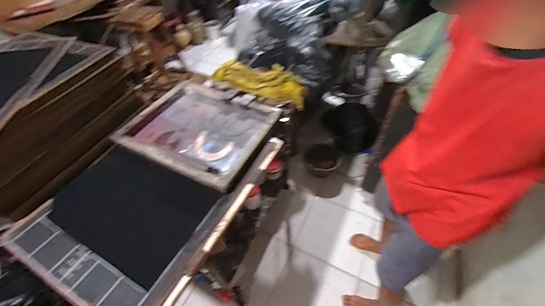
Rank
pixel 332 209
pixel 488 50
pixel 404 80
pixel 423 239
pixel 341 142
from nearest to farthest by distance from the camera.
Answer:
1. pixel 488 50
2. pixel 423 239
3. pixel 404 80
4. pixel 332 209
5. pixel 341 142

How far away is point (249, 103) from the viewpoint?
1180 mm

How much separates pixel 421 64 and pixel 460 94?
66.4 cm

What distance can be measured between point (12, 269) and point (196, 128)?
3.630 feet

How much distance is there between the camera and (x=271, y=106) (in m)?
1.175

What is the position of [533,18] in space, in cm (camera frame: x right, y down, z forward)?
(44.4, -23.0, 41.5)

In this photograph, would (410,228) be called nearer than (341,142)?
Yes

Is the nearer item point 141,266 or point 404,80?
point 141,266

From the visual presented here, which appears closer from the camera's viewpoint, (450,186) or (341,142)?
(450,186)

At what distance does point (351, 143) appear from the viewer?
1834 millimetres

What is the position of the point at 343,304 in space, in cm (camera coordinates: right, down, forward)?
(37.8, 81.0, 130.0)

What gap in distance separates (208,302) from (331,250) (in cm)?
73.3

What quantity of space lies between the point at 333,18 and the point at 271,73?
94.5 centimetres

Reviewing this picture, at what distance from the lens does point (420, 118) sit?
70.4 cm

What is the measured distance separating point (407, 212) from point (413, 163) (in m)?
0.179

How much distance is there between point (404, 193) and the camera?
76.4cm

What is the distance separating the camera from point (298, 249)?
4.823ft

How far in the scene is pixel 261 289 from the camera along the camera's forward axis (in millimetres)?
1341

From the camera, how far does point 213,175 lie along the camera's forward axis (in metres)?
0.914

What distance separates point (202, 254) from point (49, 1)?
2.260 meters

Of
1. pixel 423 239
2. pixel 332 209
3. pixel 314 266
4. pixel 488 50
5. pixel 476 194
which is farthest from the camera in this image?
pixel 332 209

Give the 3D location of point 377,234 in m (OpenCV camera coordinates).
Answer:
(0.636, 0.491, 1.469)

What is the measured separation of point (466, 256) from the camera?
1.319 m
